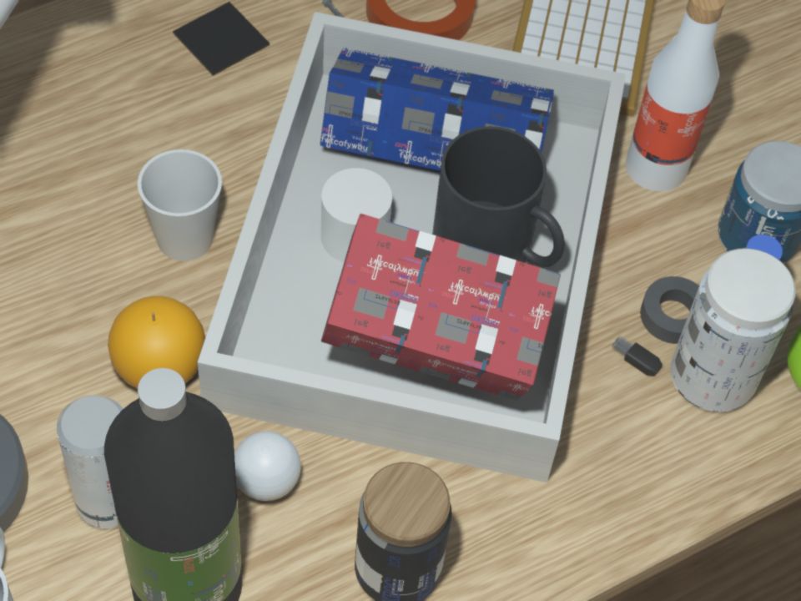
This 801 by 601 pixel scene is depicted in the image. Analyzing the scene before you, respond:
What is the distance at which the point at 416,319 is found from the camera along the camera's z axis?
1.298m

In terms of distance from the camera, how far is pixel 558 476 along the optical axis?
1375 mm

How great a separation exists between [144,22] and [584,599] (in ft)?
2.387

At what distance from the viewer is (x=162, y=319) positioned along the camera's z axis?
134.9 centimetres

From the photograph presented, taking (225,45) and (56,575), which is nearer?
(56,575)

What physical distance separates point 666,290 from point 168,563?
0.539 metres

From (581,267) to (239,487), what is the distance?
1.141ft

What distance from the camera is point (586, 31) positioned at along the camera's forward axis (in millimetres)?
1633

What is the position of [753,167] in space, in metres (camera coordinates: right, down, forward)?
(0.312, -0.118, 1.440)

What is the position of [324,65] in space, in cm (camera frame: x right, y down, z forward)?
(-7.4, -22.9, 158.8)

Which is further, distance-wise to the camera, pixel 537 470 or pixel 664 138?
pixel 664 138

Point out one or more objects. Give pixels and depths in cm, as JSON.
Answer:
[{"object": "tile", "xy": [221, 38], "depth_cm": 161.7}]

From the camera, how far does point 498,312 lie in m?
1.310

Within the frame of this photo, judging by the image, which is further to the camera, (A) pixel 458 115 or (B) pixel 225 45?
(B) pixel 225 45

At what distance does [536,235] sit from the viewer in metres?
1.507

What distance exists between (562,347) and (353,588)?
26.3 centimetres

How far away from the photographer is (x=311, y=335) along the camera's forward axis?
4.705 feet

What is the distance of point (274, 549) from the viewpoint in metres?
1.323
